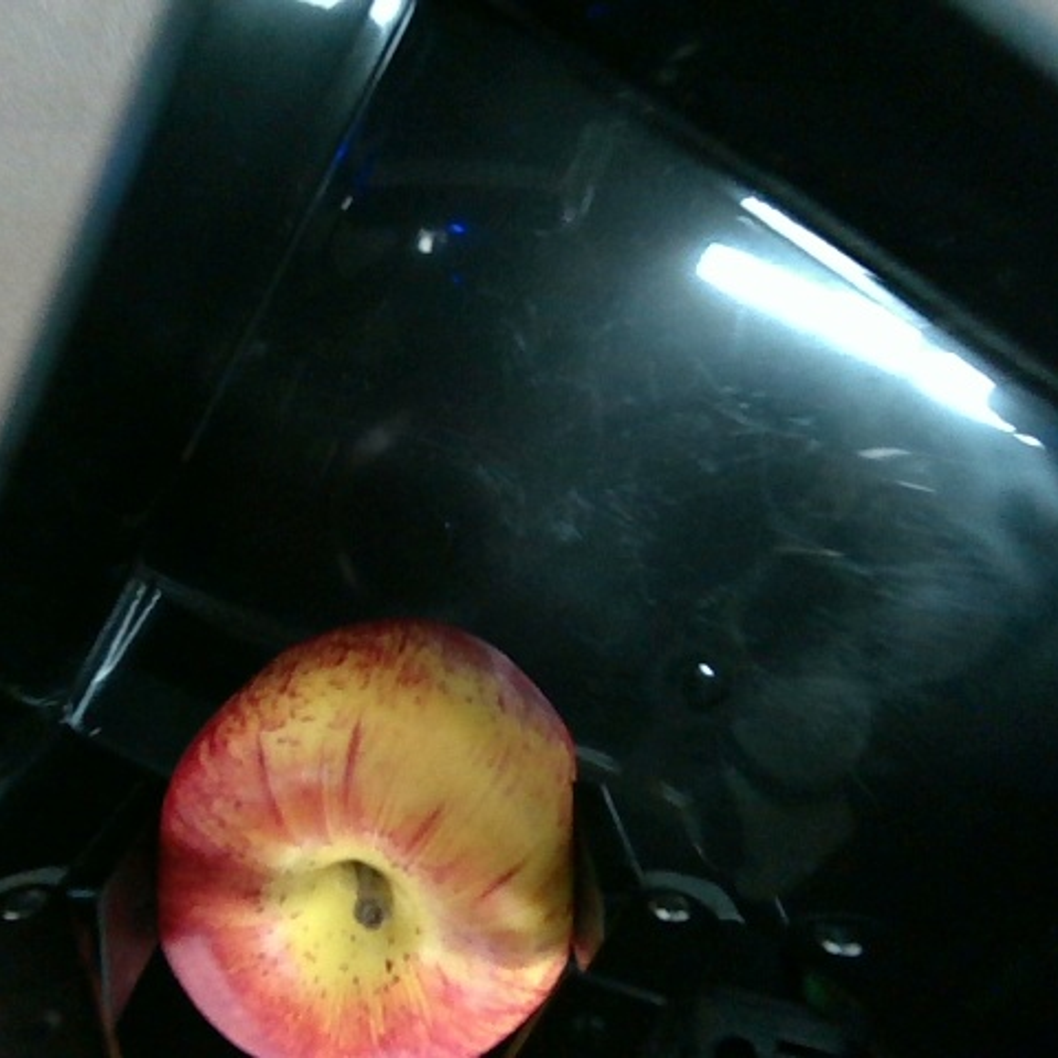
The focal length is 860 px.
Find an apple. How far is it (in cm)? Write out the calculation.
Pixel: (369, 838)
Endpoints: (159, 839), (574, 839)
Size in pixels = 574 - 159 = 415 px
True size ≈ 6.4 cm
Distance = focal length · true size / size in pixels = 860 · 6.4 / 415 = 13.3 cm
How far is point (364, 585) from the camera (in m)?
0.226
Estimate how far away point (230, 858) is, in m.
0.126
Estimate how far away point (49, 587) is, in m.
0.232
